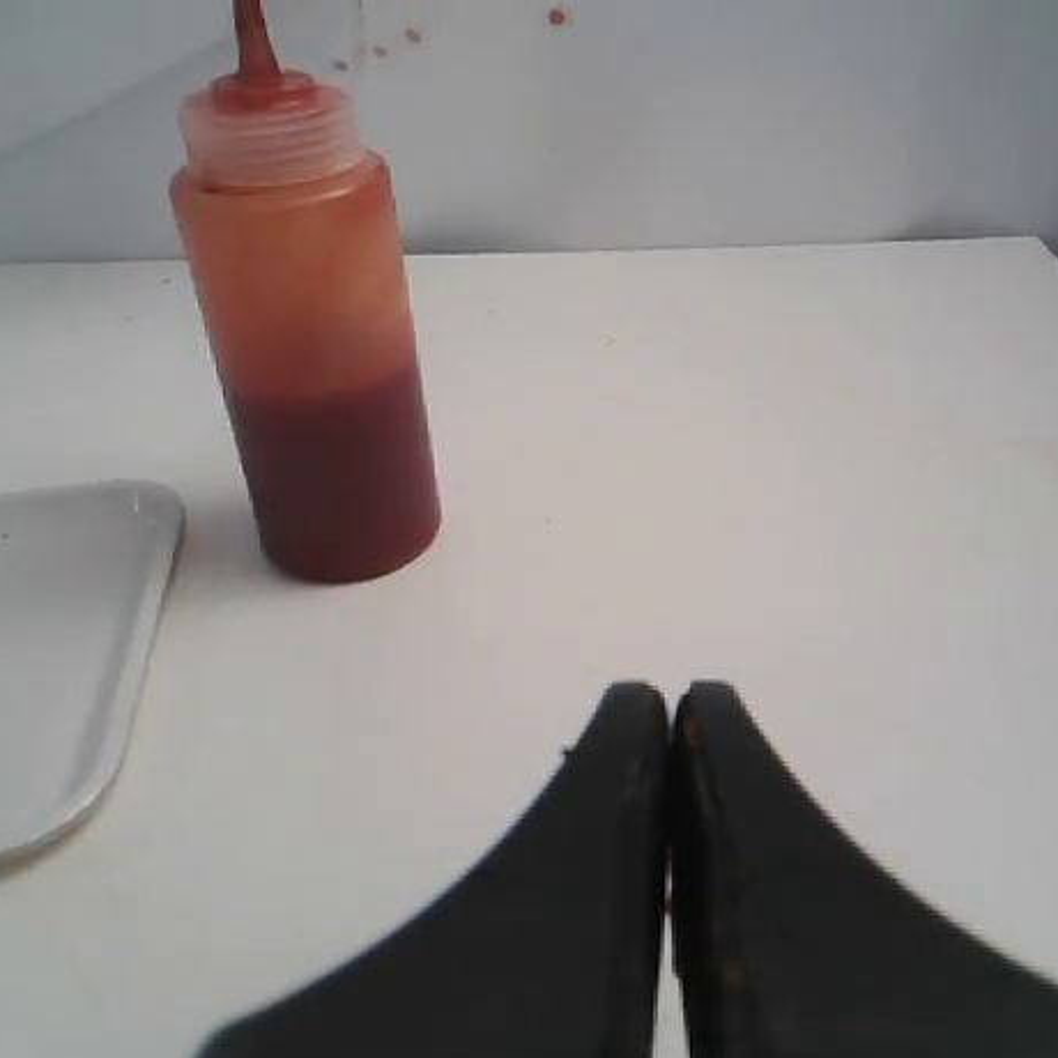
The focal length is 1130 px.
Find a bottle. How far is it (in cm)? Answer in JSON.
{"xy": [311, 346], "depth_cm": 39.9}
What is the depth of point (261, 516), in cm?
45.1
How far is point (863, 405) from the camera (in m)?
0.588
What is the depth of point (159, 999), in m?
0.302
